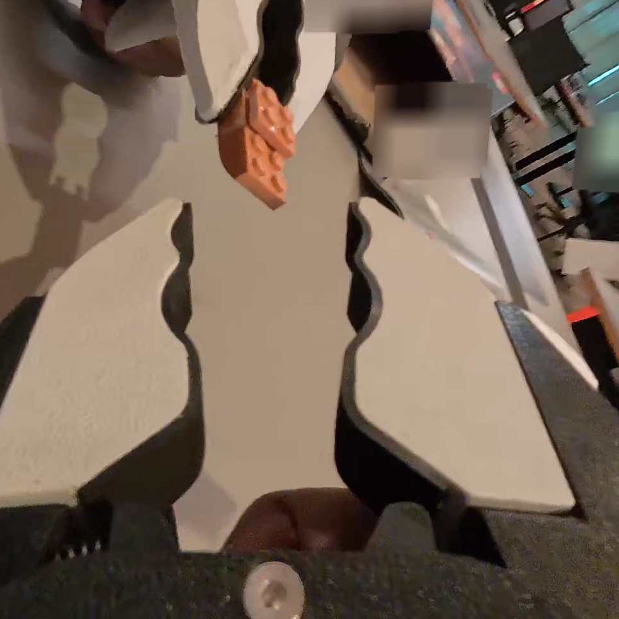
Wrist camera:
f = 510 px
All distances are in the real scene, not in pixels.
Next, the distance between the spot at x=559, y=482 and the spot at x=86, y=67. -> 25.1 centimeters
The spot at x=514, y=71 further away than the spot at x=44, y=346? Return a boolean. -> true
Could you check which is nearer to the camera, the spot at x=86, y=67 or the spot at x=415, y=554? -> the spot at x=415, y=554
The spot at x=415, y=554 from the spot at x=357, y=393, distance? -> 2.3 centimeters
Which would the camera see as farther away: the spot at x=357, y=393 or the spot at x=251, y=373? -> the spot at x=251, y=373
i need the depth for the spot at x=559, y=482 -> 7.1 centimeters
Straight-line distance, the spot at x=251, y=373 to the spot at x=44, y=346? -> 16.3 centimeters
